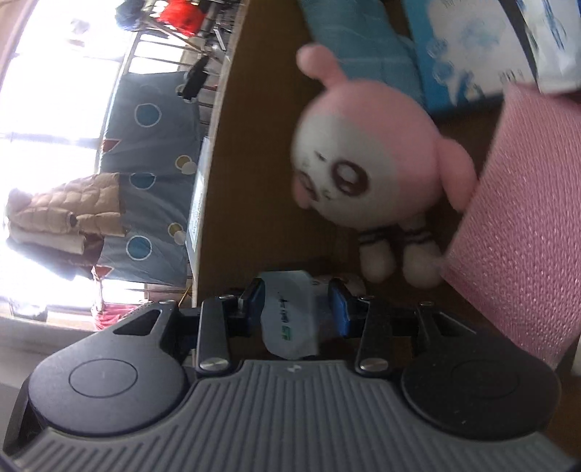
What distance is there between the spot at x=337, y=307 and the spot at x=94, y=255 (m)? 2.074
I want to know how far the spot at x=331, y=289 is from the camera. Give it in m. 0.115
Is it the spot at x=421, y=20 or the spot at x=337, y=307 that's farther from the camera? spot at x=421, y=20
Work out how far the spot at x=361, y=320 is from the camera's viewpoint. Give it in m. 0.087
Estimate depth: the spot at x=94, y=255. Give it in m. 1.567
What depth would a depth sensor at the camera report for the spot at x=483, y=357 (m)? 0.052
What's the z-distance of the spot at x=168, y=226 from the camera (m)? 2.053
